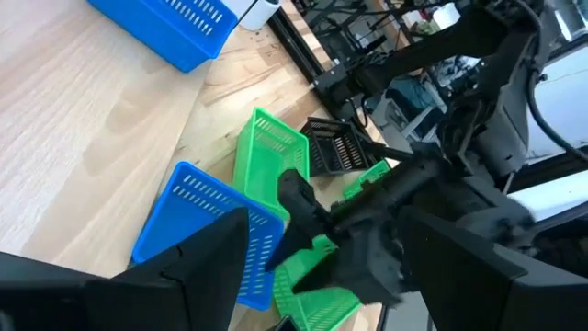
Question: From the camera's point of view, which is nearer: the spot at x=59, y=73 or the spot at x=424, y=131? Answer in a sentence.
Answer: That's the spot at x=59, y=73.

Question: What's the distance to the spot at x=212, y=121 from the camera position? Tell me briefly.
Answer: Around 454 mm.

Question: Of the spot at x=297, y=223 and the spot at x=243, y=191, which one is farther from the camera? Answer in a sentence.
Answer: That would be the spot at x=243, y=191.

